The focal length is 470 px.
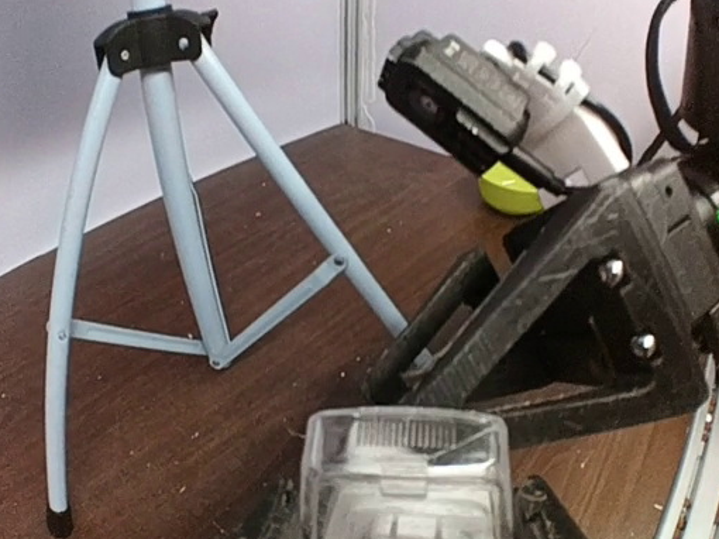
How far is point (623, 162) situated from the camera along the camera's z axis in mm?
140

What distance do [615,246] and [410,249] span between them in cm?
43.7

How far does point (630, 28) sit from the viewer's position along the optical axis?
523mm

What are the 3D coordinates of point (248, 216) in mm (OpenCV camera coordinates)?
(-144, -68, 603)

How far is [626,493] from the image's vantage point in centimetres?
28.2

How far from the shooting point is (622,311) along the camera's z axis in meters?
0.104

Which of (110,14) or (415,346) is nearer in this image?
(415,346)

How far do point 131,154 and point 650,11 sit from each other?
2.463 ft

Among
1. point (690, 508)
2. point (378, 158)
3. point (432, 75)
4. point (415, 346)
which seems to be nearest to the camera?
point (432, 75)

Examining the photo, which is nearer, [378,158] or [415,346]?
[415,346]

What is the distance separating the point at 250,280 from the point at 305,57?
1.609 feet

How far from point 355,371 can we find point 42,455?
0.278m

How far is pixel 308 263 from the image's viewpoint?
1.701 ft

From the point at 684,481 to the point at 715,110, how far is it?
0.961 ft

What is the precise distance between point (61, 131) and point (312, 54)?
464 millimetres

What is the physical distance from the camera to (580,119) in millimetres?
141

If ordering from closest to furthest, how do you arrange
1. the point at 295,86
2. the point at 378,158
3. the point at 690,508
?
the point at 690,508
the point at 378,158
the point at 295,86

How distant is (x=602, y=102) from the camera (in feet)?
1.985

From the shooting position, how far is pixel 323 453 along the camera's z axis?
0.259 feet

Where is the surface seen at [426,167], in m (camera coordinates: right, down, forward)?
(0.103, -0.159, 0.720)

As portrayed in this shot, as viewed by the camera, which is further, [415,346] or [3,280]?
[3,280]

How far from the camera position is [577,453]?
316 mm

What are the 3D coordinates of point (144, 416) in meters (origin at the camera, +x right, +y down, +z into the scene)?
(-0.177, 0.120, 0.351)
